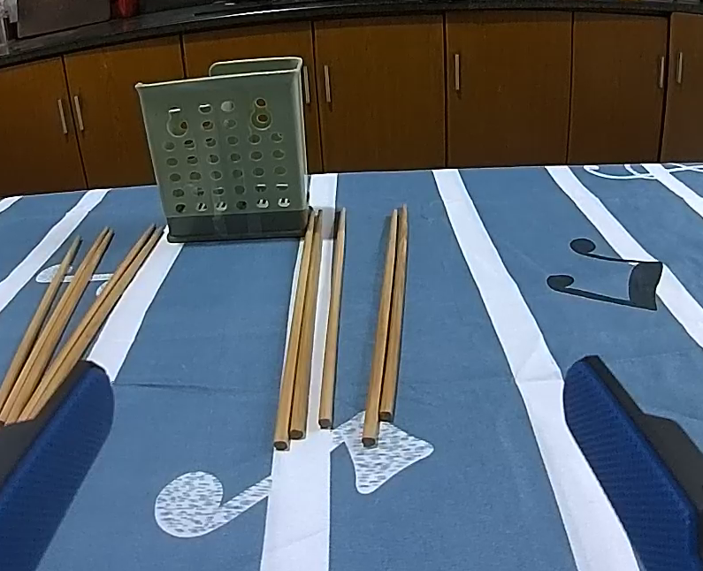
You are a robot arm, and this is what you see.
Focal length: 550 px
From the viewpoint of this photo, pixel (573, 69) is 1.49 metres away.
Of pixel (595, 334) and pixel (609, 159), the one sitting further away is pixel (609, 159).
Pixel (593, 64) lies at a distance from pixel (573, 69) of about 0.08 metres.
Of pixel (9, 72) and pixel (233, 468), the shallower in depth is pixel (233, 468).
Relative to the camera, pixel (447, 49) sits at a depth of 1.44 metres.
